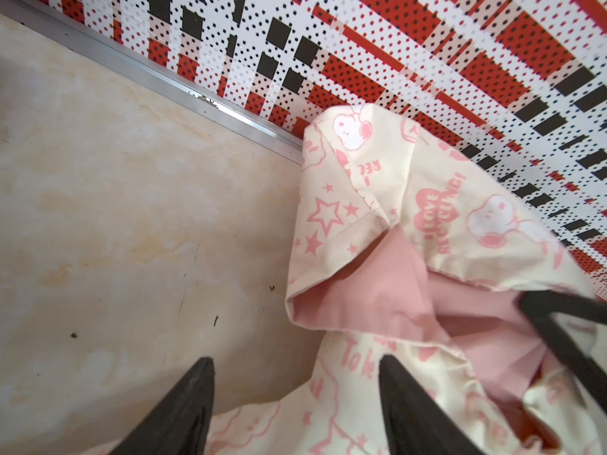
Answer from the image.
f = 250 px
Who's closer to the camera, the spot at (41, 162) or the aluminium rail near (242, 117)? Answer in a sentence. Comparing the spot at (41, 162) and the aluminium rail near (242, 117), the smaller distance from the camera belongs to the spot at (41, 162).
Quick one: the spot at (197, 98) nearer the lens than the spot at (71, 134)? no
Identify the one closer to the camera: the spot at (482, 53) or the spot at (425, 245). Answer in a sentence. Checking the spot at (482, 53) against the spot at (425, 245), the one with less depth is the spot at (425, 245).
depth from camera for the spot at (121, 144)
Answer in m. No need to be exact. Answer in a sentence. From the look of it, the spot at (121, 144) is 0.20 meters from the camera.
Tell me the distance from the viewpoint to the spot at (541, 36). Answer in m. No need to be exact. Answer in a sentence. The spot at (541, 36) appears at a camera distance of 0.22 meters.
